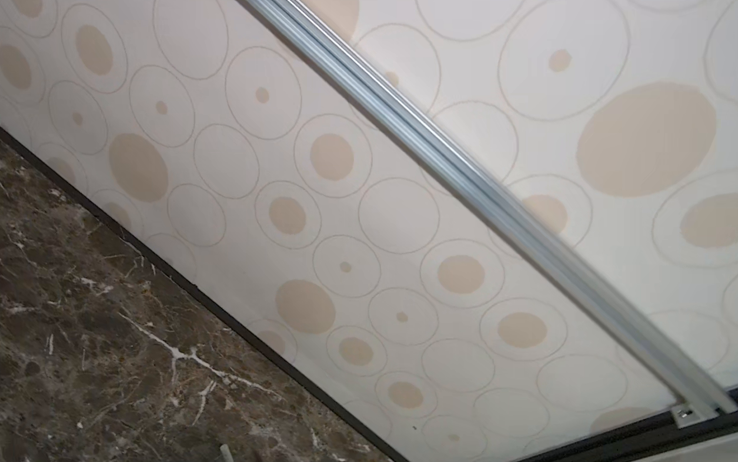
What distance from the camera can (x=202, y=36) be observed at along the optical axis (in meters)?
0.464

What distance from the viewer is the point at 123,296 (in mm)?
530

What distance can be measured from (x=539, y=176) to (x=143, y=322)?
1.782 feet

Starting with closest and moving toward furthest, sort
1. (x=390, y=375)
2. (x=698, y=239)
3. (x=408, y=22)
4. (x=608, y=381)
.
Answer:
(x=408, y=22)
(x=698, y=239)
(x=608, y=381)
(x=390, y=375)

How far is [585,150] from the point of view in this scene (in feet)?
1.481

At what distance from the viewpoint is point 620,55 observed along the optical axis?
1.342 ft

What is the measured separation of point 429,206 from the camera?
51.4 centimetres

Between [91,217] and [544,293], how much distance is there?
26.14 inches

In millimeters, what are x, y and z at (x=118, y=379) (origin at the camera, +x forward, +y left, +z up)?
(460, 328, -182)

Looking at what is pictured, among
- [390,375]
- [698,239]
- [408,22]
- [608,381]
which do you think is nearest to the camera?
[408,22]

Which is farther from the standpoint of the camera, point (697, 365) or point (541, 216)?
point (697, 365)

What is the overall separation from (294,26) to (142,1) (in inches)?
8.38

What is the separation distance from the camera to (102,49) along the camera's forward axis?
19.39 inches

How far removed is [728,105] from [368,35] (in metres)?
0.327

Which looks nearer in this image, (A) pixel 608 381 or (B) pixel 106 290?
(B) pixel 106 290

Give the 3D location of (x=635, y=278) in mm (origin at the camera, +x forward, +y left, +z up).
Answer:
(505, -294, -52)

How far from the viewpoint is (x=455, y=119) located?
45.9cm

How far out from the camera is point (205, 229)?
23.67 inches

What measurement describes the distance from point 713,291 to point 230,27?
0.602 meters

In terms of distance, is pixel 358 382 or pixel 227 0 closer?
pixel 227 0

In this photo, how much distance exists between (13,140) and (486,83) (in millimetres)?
706

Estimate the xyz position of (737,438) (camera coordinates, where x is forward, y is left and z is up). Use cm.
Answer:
(53.4, -42.4, -23.1)

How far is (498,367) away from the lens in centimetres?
60.7
